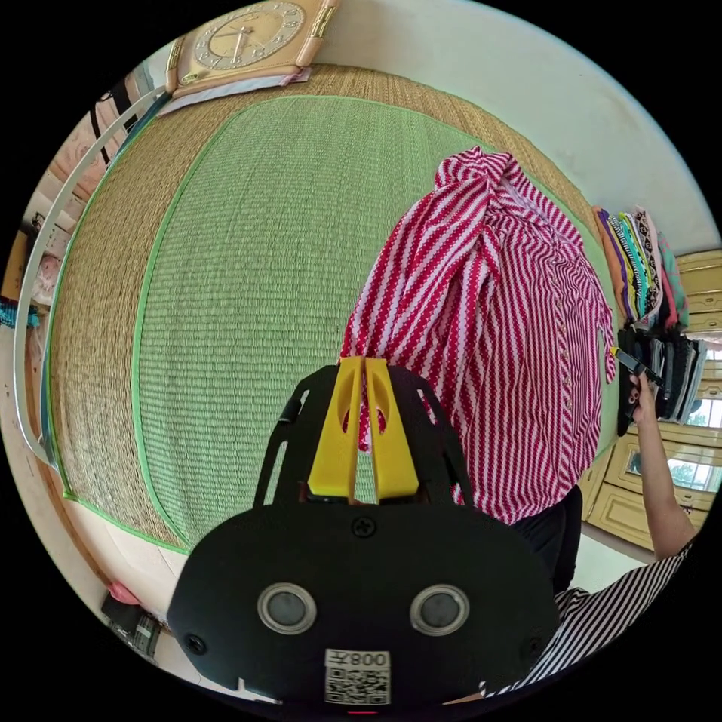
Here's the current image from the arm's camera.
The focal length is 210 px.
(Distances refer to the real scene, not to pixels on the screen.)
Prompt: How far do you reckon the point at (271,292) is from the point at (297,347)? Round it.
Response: 2 in

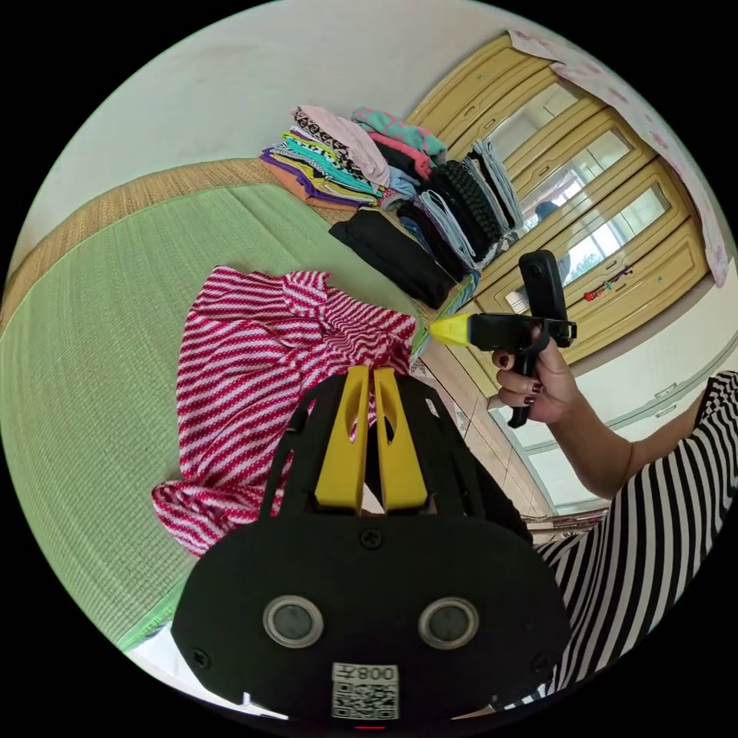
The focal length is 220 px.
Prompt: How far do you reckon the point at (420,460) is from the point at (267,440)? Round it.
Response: 9 in

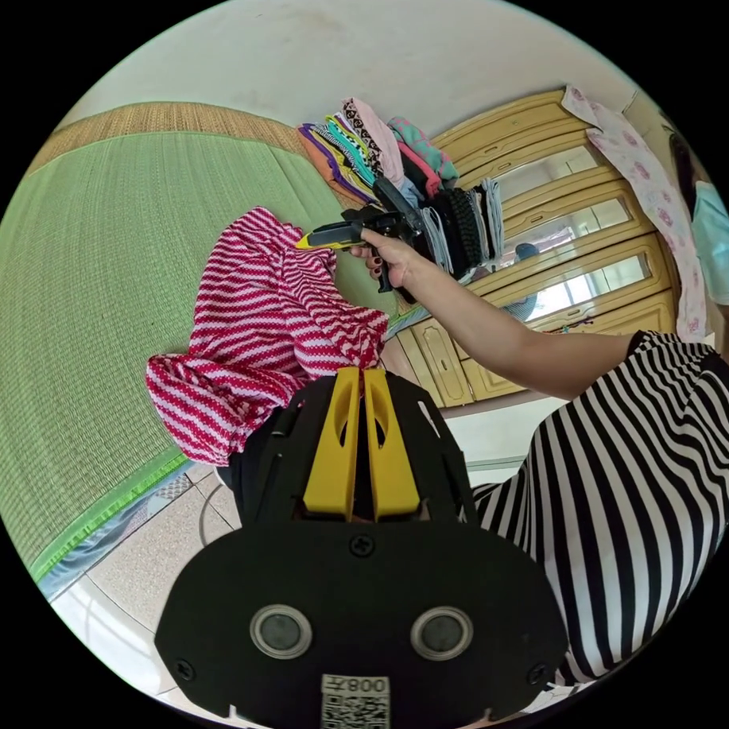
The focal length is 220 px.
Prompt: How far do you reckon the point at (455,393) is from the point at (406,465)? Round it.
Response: 65 in

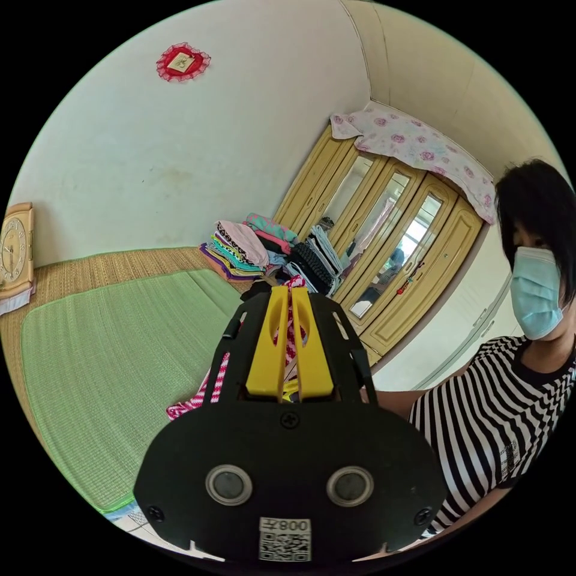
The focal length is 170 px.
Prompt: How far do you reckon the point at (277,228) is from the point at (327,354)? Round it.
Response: 49 in

